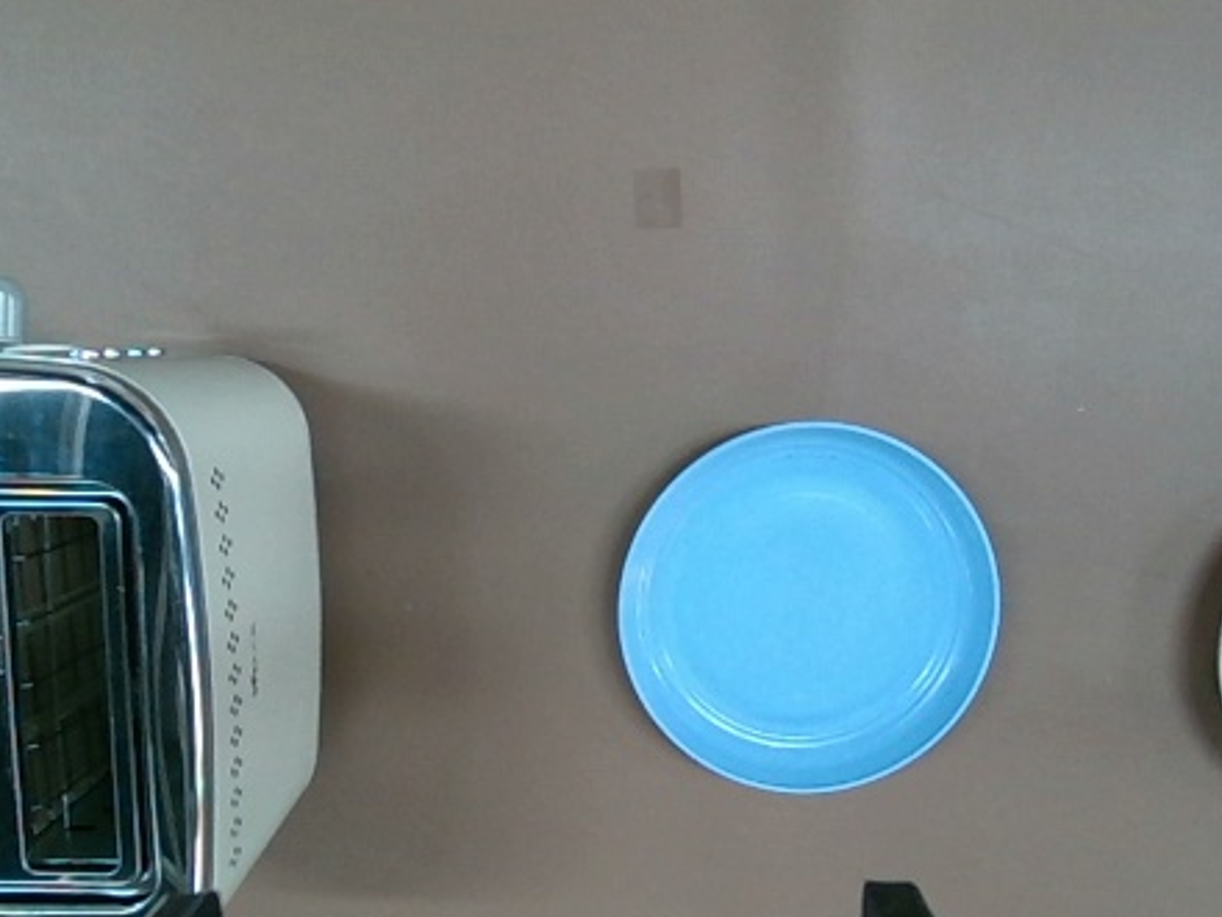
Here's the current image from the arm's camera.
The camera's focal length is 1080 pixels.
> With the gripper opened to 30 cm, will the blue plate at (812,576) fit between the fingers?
Yes
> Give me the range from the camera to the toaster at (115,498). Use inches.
15.1 in
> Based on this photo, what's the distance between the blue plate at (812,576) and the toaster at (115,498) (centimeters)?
34.2 cm
